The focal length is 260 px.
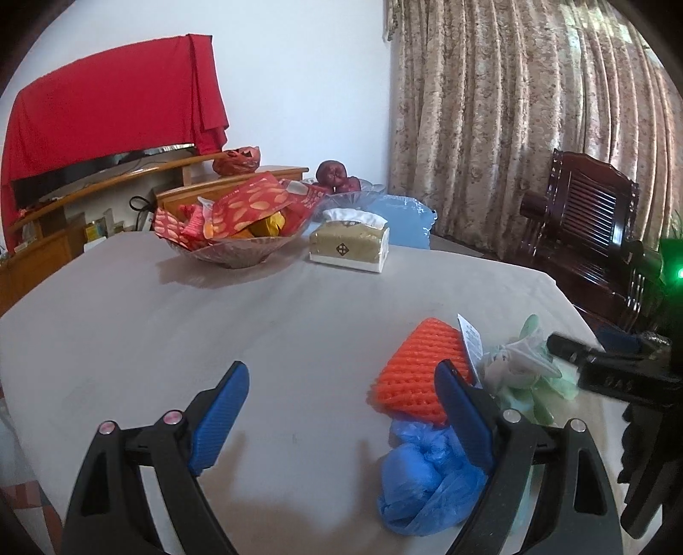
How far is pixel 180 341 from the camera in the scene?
0.253m

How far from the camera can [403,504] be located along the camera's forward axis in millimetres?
107

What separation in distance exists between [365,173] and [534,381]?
2388 mm

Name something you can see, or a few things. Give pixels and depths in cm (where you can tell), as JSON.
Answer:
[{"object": "fruit bowl", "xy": [342, 183], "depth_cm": 61.1}, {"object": "tissue box", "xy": [350, 245], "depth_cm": 39.4}, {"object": "orange foam net", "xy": [415, 375]}, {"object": "clear crumpled wrapper", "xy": [512, 363]}, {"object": "grey table", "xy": [171, 324], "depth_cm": 27.8}, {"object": "crumpled blue plastic bag", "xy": [427, 483], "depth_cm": 11.4}]

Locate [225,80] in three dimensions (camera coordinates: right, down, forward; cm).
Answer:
(-70.8, -127.8, 108.7)

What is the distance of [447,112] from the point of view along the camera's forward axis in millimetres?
1671

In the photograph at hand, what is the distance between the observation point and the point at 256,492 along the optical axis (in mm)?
132

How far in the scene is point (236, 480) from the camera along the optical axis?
0.450 ft

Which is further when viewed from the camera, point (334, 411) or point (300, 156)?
point (300, 156)

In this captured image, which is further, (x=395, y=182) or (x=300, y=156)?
(x=395, y=182)

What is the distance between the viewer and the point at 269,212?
347mm

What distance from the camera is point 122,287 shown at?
347mm

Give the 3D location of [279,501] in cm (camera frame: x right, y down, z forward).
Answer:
(-4.1, 13.9, 12.7)

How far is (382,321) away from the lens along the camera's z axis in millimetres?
302

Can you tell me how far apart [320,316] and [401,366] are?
0.133 meters

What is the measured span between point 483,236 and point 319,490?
2141 millimetres

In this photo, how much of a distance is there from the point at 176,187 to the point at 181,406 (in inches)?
47.66

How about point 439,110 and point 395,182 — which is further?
point 395,182
